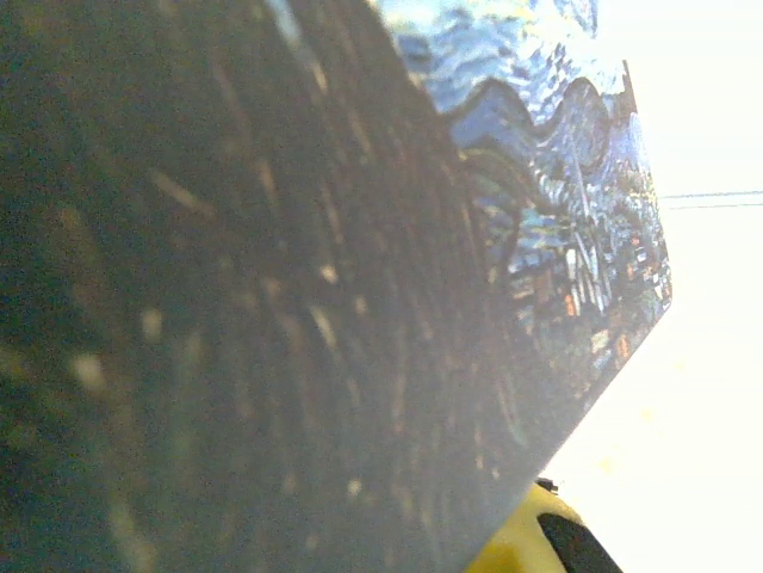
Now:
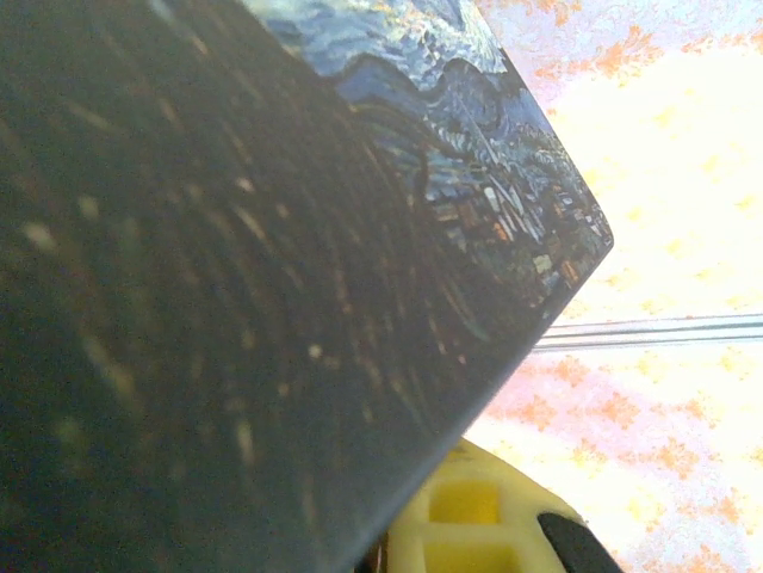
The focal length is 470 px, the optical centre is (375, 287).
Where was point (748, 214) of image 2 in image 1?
out of view
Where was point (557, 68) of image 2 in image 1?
out of view
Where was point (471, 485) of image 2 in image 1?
moved
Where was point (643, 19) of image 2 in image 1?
out of view
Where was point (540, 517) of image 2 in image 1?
on the gripper
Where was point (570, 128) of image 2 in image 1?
out of view
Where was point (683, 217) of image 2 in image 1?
[695, 69]
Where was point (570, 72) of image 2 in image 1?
out of view
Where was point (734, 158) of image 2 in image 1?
out of view
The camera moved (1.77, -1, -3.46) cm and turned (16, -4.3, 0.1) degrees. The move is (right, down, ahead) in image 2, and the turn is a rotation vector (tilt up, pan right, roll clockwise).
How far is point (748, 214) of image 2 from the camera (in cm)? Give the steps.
In image 1: out of view, so can't triangulate
Depth ≈ 56.9 cm
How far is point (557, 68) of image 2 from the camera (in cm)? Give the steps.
In image 1: out of view, so can't triangulate
Depth ≈ 43.2 cm
